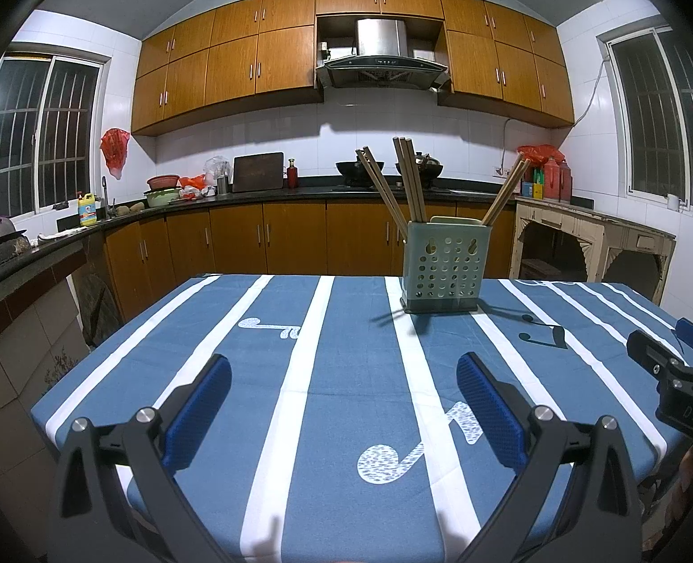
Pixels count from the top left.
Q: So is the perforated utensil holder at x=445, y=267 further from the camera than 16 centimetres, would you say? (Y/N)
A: Y
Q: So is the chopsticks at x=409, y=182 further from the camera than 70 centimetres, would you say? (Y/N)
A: N
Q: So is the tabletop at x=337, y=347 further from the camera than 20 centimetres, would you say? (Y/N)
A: Y
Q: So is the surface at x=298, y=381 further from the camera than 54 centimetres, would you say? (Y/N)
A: N
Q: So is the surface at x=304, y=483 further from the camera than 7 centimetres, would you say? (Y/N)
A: Y
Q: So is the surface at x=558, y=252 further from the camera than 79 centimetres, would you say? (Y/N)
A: Y
